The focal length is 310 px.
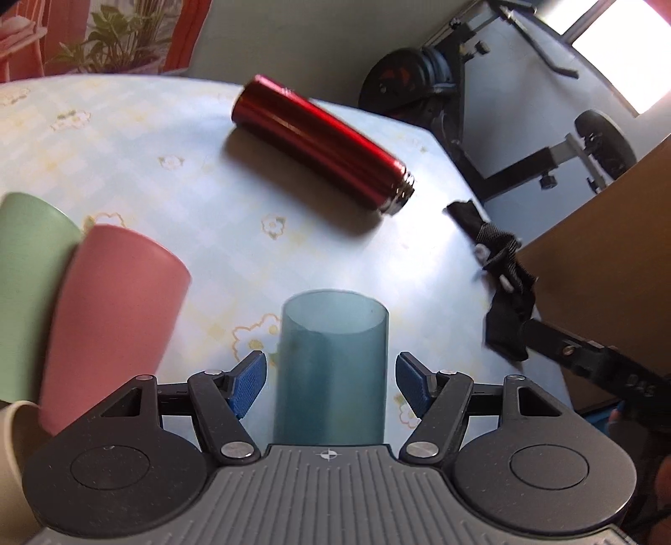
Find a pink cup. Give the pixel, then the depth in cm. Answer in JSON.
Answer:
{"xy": [113, 318], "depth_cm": 11.5}

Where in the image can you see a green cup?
[29,276]

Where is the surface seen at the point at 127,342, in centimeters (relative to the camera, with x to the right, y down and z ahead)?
(-9.1, 2.7, 11.9)

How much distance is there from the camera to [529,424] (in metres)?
0.061

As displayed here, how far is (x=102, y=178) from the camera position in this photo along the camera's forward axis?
0.662 ft

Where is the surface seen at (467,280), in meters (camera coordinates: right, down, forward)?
(0.168, -0.004, 0.356)

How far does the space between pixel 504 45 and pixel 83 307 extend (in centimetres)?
150.7

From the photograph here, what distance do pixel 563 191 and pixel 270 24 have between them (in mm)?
1235

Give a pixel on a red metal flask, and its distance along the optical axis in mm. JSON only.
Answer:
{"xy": [318, 139], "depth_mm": 280}

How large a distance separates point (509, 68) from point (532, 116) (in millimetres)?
252

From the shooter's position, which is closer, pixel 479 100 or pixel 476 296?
pixel 476 296

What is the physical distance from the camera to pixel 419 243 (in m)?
0.343

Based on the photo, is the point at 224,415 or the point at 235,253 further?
the point at 235,253

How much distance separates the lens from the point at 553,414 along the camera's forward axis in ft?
0.215

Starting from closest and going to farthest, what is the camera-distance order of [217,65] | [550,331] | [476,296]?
1. [550,331]
2. [476,296]
3. [217,65]

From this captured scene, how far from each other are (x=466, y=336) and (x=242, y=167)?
285 mm

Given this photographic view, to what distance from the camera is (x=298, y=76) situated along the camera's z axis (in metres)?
1.204

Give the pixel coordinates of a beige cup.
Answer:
(12, 456)

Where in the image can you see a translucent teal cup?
(331, 369)

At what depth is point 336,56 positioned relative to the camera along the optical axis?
1.147 meters

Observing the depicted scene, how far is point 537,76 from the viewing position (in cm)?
78.7

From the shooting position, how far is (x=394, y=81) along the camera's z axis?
1.048 metres
